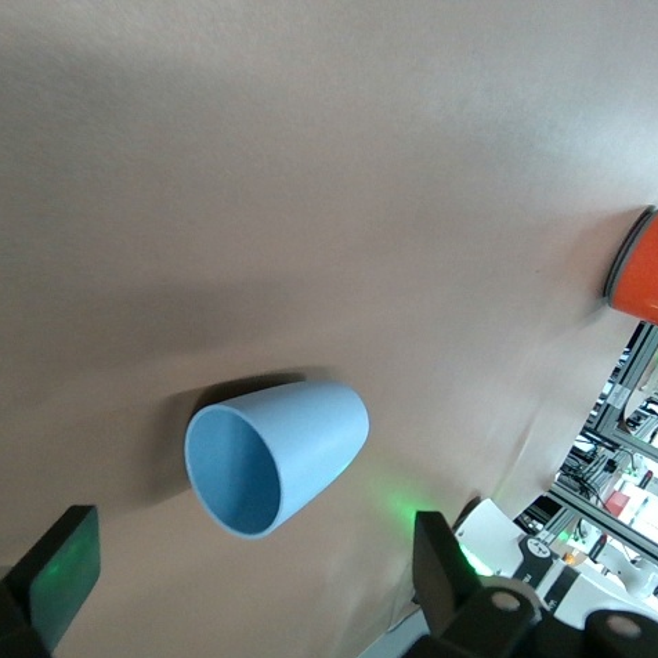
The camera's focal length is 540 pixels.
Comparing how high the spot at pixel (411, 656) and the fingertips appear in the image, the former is lower.
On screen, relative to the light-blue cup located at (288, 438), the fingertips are lower.
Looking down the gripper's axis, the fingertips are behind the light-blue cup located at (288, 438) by 12.3 cm.
